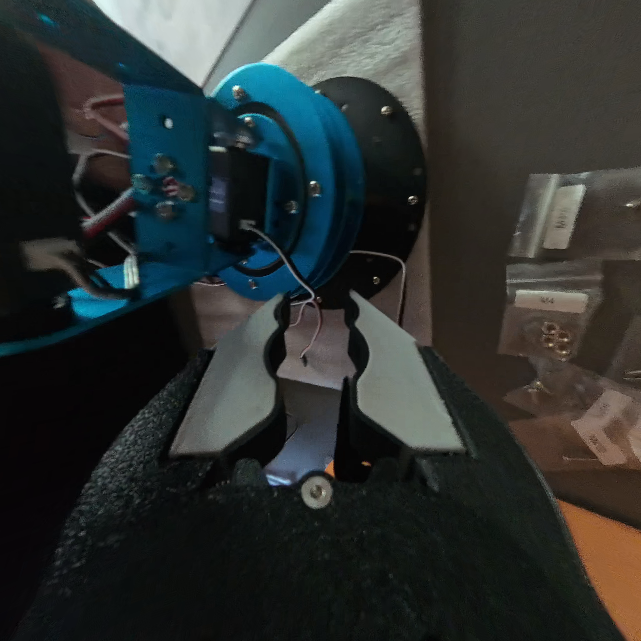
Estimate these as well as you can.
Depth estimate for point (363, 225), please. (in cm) 19.0 cm
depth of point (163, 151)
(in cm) 8.5 cm
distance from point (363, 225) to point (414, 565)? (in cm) 18.2 cm
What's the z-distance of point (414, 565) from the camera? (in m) 0.043 m
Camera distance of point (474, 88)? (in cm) 14.7 cm
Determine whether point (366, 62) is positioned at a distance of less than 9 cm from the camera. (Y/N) N
